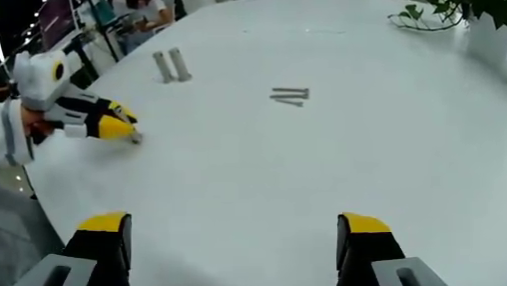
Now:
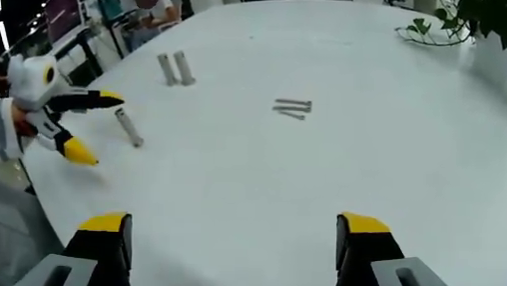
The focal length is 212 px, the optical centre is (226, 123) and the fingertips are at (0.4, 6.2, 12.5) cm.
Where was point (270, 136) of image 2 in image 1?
[268, 125]
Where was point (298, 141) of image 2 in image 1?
[296, 131]
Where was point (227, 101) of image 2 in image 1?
[223, 94]
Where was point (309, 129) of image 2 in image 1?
[307, 118]
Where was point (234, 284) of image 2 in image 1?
[236, 279]
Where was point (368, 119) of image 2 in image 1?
[366, 104]
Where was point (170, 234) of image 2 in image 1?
[169, 230]
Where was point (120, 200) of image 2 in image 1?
[119, 199]
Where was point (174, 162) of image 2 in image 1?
[172, 157]
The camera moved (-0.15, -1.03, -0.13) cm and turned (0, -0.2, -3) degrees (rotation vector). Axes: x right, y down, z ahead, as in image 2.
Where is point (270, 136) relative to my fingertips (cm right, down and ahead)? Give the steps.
In image 1: (268, 125)
Lens distortion: small
With the camera's turn undone = (268, 125) rotated by (0, 0.2, 3) degrees = (269, 127)
Shift in y = 127 - 136 = -9 px, too small to triangulate
Depth by eye: about 24.8 cm
Right of the camera = (x - centre x) * depth / focal length = (270 - 226) * 24.8 / 212 = 5.1 cm
Down from the camera = (y - centre y) * depth / focal length = (136 - 123) * 24.8 / 212 = 1.5 cm
Offset = (right, down, depth) - fingertips = (5.1, 1.5, 24.8) - (0.4, 6.2, 12.5) = (4.7, -4.7, 12.3) cm
Between the fingers? no
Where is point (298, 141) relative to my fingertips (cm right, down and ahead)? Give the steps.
In image 1: (296, 131)
Lens distortion: small
With the camera's turn undone = (296, 131) rotated by (0, 0.2, 3) degrees = (296, 135)
Shift in y = 135 - 141 = -6 px, too small to triangulate
Depth by eye: about 23.2 cm
Right of the camera: about 8.2 cm
Down from the camera: about 2.0 cm
Offset = (right, down, depth) - fingertips = (8.2, 2.0, 23.2) - (0.4, 6.2, 12.5) = (7.8, -4.2, 10.7) cm
Between the fingers? no
